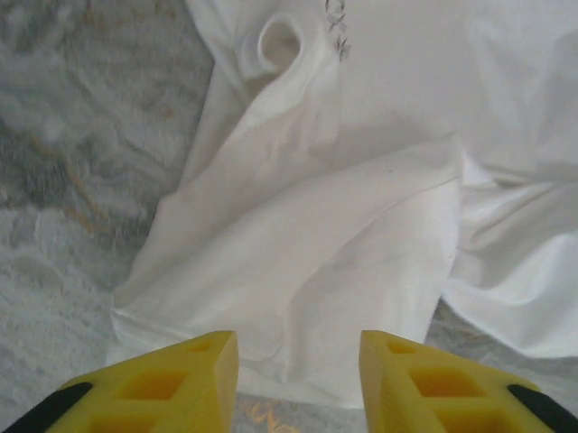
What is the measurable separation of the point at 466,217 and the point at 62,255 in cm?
29.0

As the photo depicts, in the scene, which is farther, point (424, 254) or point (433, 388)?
point (424, 254)

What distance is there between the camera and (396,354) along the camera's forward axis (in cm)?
7.4

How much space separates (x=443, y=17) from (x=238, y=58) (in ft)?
0.640

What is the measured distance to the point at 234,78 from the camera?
248mm

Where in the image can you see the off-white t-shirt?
(343, 225)

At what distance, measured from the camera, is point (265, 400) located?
228 millimetres

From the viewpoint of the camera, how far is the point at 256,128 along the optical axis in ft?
0.811

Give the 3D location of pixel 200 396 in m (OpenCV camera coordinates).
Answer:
(-0.016, 0.032, 0.063)

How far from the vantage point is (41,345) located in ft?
0.641

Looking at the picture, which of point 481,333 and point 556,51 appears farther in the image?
point 556,51

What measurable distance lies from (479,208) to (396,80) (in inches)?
4.99

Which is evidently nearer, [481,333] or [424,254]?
[424,254]

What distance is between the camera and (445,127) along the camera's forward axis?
0.970 ft

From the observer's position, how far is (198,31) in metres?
0.244

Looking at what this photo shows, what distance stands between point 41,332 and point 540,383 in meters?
0.369

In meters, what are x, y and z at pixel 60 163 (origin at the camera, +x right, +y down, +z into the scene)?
(-0.139, -0.032, 0.209)

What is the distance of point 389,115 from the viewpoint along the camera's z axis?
281 millimetres
